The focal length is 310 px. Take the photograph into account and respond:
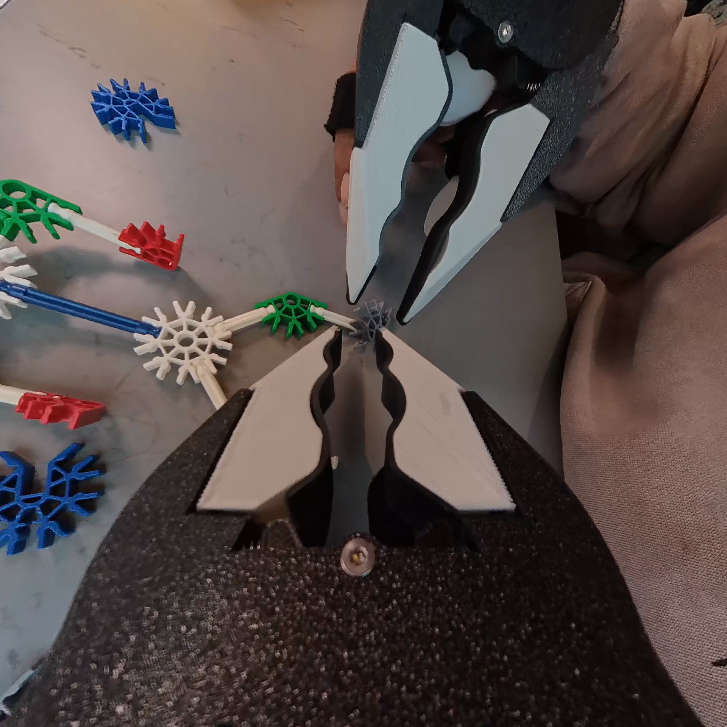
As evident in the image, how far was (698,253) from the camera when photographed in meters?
0.181

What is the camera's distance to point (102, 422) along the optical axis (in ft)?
0.411

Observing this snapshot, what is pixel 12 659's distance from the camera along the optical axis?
0.099 meters

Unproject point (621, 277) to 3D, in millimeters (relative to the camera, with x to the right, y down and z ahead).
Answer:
(244, -81, 288)

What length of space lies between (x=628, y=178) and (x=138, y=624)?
374 mm

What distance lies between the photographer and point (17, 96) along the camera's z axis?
0.154 meters

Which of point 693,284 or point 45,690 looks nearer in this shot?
point 45,690

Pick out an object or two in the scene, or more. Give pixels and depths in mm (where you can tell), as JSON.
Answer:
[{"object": "white rod", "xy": [339, 318]}, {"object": "grey connector", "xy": [370, 323]}, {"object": "counter", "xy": [244, 165], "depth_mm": 186}, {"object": "green connector", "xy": [293, 312], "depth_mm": 160}]

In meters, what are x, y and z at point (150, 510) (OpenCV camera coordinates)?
(-0.044, 0.030, 0.062)

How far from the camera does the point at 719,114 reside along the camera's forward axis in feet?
0.664

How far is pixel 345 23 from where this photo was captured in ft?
0.862

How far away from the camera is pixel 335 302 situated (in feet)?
0.585

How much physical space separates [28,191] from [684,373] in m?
0.307

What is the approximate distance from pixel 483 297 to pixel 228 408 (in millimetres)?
191

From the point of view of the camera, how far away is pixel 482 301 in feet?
0.710

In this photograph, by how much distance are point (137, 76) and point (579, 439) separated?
1.082 ft

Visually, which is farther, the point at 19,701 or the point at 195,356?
the point at 195,356

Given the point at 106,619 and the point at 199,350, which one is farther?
the point at 199,350
